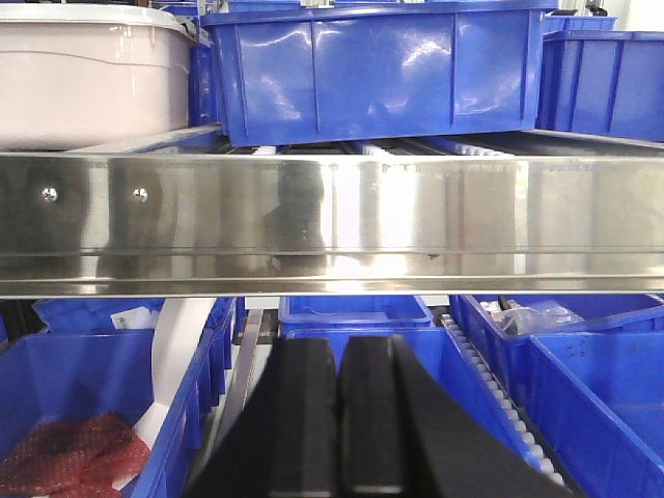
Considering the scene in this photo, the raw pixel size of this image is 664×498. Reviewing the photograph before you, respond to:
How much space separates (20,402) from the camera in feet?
2.875

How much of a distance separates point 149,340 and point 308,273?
666mm

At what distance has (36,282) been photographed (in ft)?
1.134

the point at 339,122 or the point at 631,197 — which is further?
the point at 339,122

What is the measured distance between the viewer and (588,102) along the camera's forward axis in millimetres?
807

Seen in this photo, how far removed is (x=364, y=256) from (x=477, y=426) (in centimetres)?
27.9

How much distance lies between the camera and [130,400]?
934mm

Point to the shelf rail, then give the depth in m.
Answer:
(332,218), 0.347 m

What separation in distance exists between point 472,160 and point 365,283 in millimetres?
111

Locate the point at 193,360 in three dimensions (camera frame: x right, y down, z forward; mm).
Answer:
(-234, 216, 848)

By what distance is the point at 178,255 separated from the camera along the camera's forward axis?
0.346 meters

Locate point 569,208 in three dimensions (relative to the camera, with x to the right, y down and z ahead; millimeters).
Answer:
(157, -14, 352)

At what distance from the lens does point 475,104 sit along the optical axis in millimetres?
703

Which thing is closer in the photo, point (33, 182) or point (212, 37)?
point (33, 182)

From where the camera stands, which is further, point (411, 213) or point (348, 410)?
point (411, 213)

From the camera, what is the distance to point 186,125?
67.3 cm

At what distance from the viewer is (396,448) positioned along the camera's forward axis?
0.081m

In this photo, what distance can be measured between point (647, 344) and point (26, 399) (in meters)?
1.087
